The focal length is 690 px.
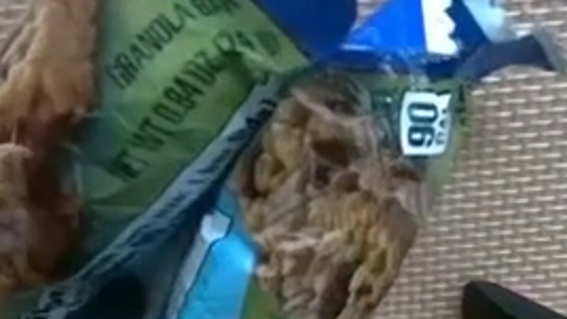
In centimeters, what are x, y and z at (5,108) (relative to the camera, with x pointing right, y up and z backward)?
(-3.0, 0.6, -7.3)

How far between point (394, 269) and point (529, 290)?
0.04 metres

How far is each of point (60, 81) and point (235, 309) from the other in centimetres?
3.2

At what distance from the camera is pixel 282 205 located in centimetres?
7.7

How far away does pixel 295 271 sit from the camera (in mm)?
77

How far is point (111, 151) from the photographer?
0.249ft

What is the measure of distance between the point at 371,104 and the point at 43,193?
0.04 m

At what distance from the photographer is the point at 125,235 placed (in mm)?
81

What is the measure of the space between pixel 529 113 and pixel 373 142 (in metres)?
0.03

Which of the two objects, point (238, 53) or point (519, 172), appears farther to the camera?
point (519, 172)

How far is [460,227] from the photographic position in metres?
0.10

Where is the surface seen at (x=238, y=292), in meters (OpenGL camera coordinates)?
(-0.005, -0.015, -0.078)

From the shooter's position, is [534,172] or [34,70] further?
[534,172]

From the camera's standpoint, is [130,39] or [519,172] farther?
[519,172]

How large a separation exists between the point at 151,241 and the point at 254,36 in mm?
28

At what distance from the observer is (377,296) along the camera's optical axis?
0.08m

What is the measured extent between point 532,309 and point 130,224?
0.181 ft

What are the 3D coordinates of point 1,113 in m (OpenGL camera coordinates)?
(-0.031, 0.005, -0.073)

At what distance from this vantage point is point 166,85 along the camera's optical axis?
0.07 meters

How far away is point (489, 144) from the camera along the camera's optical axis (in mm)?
100

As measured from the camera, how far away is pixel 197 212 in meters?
0.08
